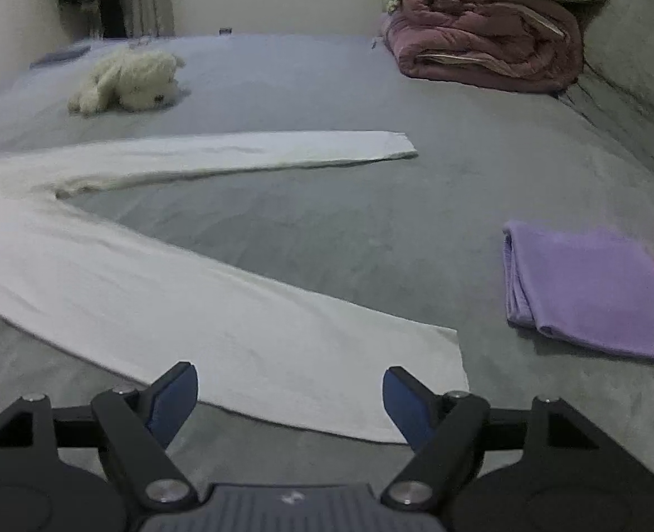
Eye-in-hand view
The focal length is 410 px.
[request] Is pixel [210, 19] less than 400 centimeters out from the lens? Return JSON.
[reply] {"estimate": true}
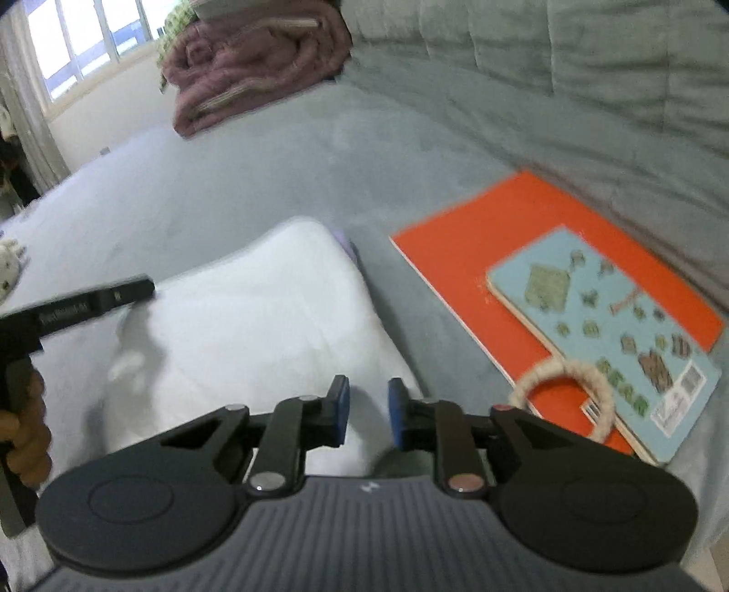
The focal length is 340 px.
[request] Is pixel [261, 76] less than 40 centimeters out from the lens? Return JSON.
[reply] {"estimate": false}
